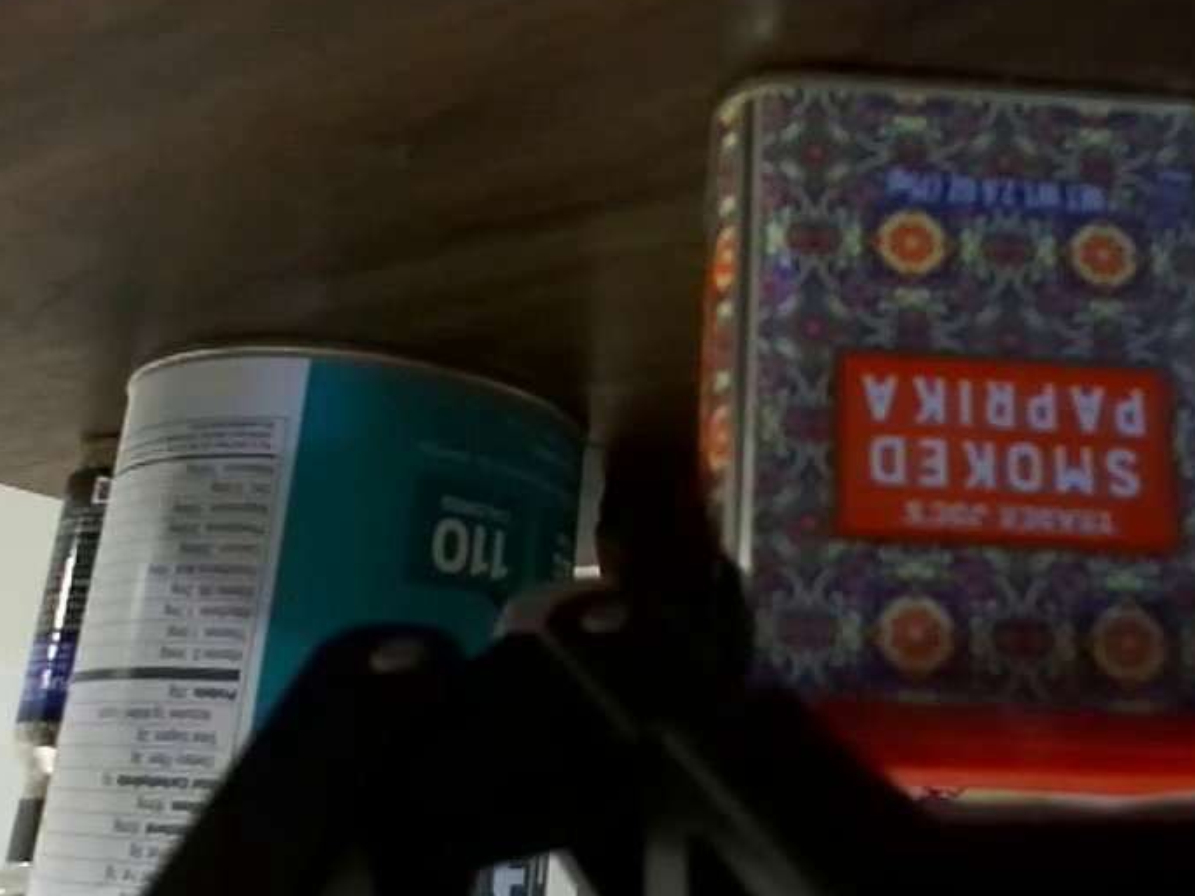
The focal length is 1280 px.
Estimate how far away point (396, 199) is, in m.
0.196
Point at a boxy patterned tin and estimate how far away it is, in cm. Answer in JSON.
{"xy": [976, 450], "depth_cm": 13.8}
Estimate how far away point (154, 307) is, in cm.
24.1
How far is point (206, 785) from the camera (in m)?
0.220
